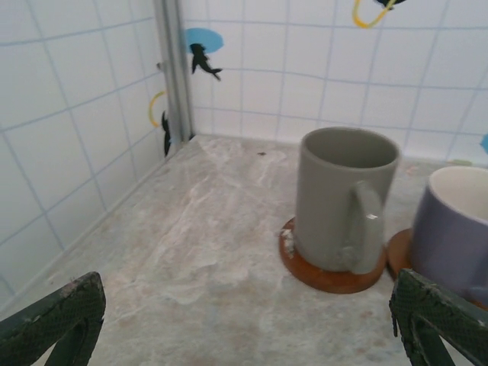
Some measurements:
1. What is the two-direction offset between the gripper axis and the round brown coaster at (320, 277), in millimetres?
right 71 mm, down 133 mm
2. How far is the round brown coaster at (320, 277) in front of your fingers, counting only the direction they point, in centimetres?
about 13.9 cm
